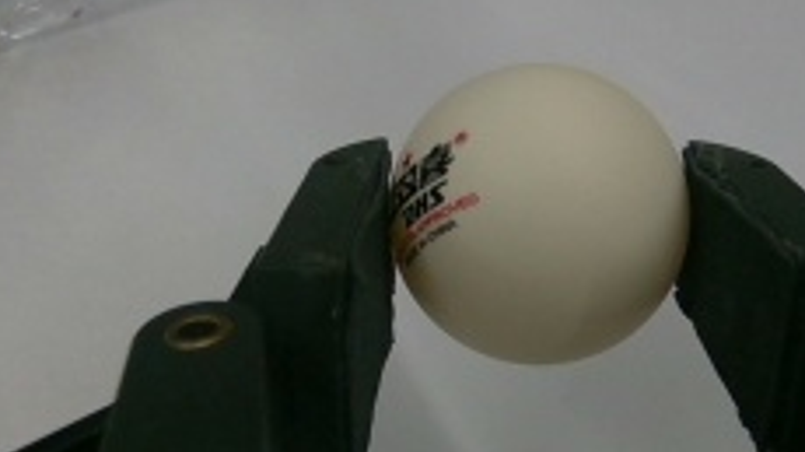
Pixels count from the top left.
The span of the white ping-pong ball from edge to edge is 3.1 centimetres.
The distance between the lens and the white ping-pong ball is 7.1 centimetres.
